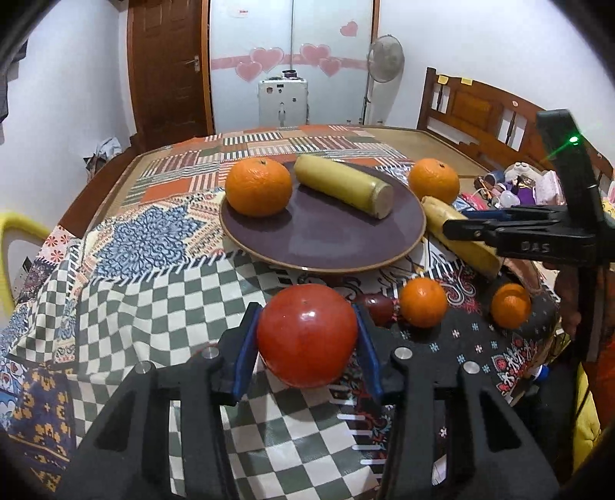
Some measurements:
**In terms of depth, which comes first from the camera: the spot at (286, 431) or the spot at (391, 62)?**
the spot at (286, 431)

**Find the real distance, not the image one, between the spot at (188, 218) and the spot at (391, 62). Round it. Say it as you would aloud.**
one hundred ninety-one centimetres

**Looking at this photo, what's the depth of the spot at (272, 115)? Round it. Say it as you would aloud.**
one hundred fifty-five centimetres

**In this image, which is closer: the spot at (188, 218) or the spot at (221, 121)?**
the spot at (188, 218)

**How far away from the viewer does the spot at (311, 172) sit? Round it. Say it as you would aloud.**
twenty-four centimetres

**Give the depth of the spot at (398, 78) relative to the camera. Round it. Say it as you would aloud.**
one hundred fifty-one centimetres

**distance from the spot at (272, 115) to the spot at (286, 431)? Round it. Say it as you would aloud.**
one hundred eighty-three centimetres

